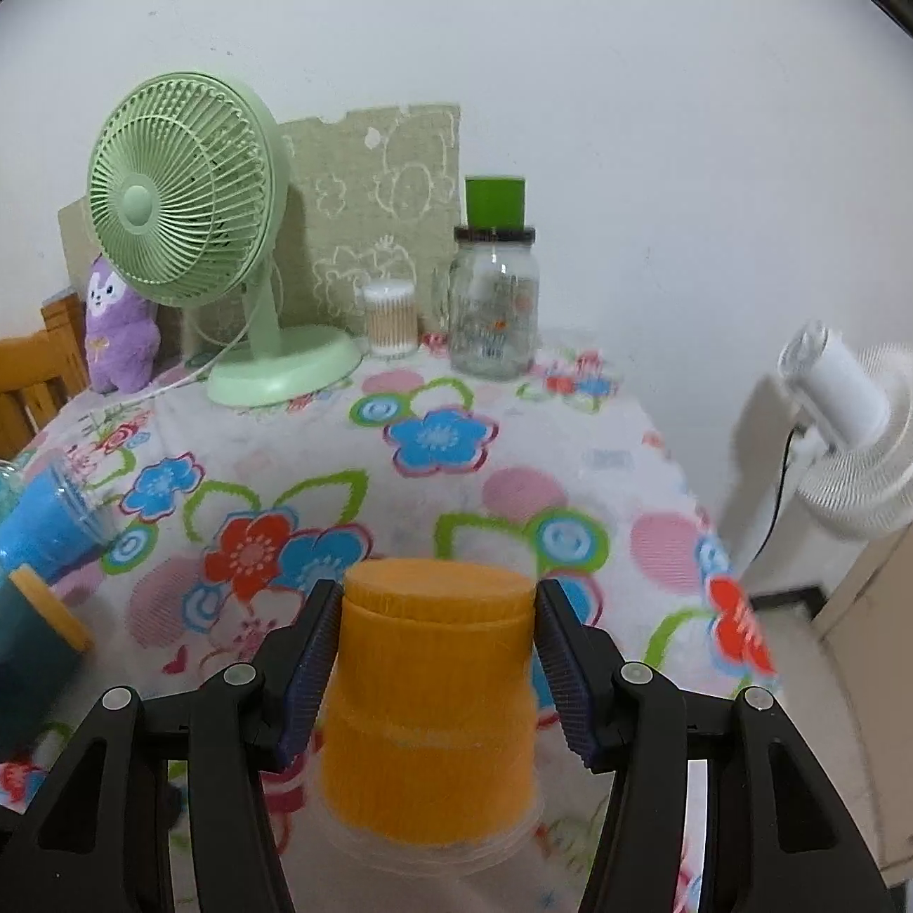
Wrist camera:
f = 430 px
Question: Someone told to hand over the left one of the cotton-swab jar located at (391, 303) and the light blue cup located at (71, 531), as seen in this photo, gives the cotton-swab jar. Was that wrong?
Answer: Yes.

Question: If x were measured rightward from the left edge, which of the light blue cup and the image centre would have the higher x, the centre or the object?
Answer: The centre.

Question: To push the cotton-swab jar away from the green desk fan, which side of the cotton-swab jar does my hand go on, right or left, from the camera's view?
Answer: Left.

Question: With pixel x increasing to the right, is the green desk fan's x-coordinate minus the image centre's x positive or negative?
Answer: Negative.

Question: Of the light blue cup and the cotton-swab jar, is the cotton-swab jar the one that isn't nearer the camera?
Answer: Yes.

